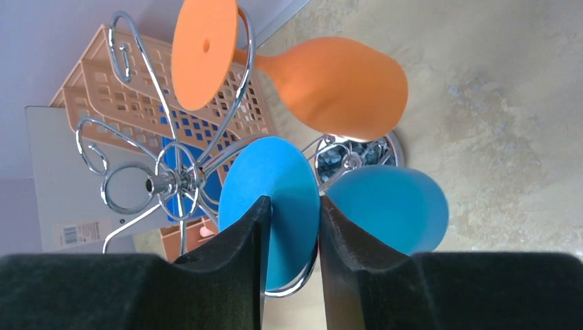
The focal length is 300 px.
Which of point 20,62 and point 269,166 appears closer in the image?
point 269,166

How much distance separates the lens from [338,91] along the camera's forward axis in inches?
8.21

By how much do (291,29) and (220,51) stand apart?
0.419 metres

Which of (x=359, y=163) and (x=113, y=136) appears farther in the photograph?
(x=113, y=136)

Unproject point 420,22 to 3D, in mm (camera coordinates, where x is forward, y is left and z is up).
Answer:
(410, -171, 205)

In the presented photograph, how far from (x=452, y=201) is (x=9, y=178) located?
1028mm

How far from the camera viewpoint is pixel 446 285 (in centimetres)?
3.1

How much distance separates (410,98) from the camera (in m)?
0.425

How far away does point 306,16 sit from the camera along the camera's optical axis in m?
0.515

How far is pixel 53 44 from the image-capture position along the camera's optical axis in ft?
1.394

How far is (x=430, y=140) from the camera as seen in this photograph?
1.355 feet

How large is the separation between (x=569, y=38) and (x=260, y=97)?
44.5cm

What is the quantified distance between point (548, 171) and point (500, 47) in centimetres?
15.8

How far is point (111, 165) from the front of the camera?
52.6 cm

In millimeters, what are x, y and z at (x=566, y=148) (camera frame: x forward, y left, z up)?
(331, -303, 24)

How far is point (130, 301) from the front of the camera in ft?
0.101

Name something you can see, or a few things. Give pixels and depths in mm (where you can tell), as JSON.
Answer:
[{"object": "blue foot disc", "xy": [275, 181], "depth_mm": 141}, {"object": "orange glass", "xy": [331, 82]}]

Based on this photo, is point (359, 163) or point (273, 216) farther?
point (359, 163)
